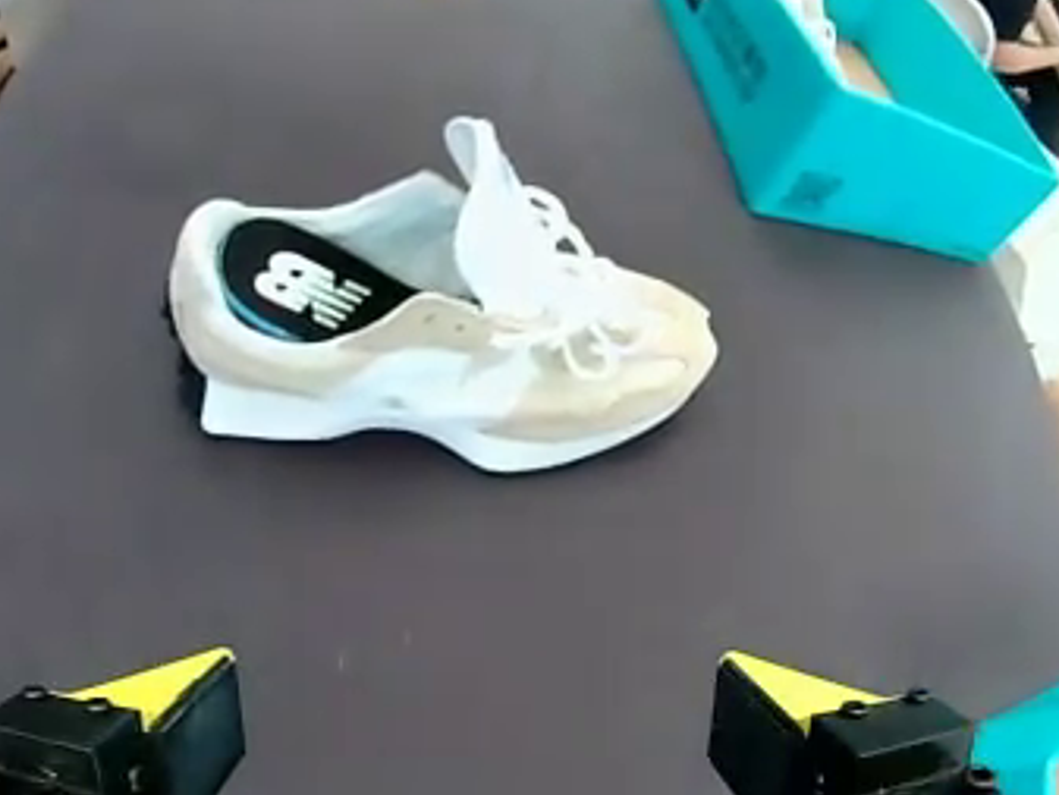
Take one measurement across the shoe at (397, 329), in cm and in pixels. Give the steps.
Real size ≈ 22.0 cm
Opposite edges: (199, 397), (607, 259)
Apparent size = √((607 - 199)² + (397 - 259)²) = 431 px
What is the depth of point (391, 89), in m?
0.472
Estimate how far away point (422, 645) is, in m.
0.313
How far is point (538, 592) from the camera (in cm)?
33.2
